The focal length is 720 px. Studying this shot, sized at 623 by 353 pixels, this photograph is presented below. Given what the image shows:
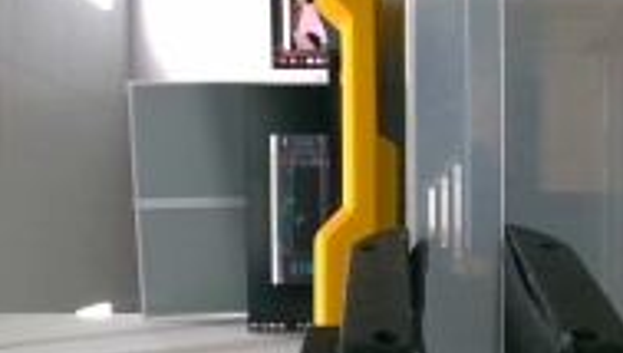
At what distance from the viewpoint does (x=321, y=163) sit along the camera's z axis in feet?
5.55

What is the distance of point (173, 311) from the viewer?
82.17 inches

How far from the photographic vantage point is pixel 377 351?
0.249 ft

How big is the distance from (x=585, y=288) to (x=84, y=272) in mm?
3616

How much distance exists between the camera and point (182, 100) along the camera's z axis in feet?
6.86

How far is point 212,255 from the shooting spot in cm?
207.1

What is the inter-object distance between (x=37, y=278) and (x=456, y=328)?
10.965 ft

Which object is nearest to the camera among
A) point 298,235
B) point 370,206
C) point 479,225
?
point 479,225

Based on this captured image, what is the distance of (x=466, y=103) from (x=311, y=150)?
1613 millimetres

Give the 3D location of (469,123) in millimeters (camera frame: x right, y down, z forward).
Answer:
(19, -6, 85)

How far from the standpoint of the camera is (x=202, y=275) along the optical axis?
207.5cm

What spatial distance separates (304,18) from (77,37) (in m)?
2.24

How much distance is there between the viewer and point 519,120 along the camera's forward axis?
0.17 meters

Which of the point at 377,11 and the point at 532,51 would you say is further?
the point at 377,11

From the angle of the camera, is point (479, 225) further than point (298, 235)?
No

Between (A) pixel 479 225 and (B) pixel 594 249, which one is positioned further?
(B) pixel 594 249

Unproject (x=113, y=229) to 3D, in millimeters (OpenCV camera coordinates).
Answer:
(-1006, 279, 3782)

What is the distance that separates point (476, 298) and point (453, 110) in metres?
0.02

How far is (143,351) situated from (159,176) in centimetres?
66.0

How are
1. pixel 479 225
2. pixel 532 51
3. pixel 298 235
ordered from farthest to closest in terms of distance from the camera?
pixel 298 235 → pixel 532 51 → pixel 479 225

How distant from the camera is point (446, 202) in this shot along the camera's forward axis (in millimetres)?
85

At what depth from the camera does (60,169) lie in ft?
11.29

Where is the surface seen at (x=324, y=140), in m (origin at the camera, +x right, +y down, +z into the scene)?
(0.035, -0.082, 1.695)
